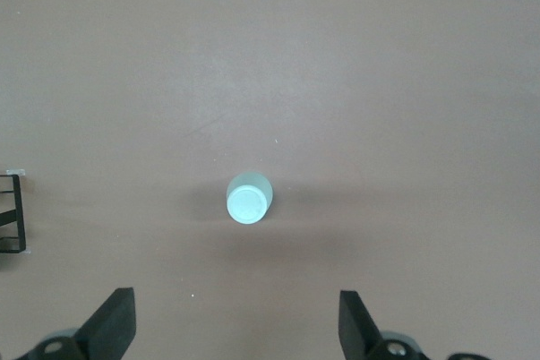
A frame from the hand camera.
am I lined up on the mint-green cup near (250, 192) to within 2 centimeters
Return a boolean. True
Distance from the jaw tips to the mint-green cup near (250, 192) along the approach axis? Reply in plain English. The axial distance from the jaws to the mint-green cup near (250, 192) is 32.3 centimeters.
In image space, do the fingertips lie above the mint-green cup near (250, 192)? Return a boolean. False.
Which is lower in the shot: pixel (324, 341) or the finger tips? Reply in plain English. Pixel (324, 341) is lower in the shot.
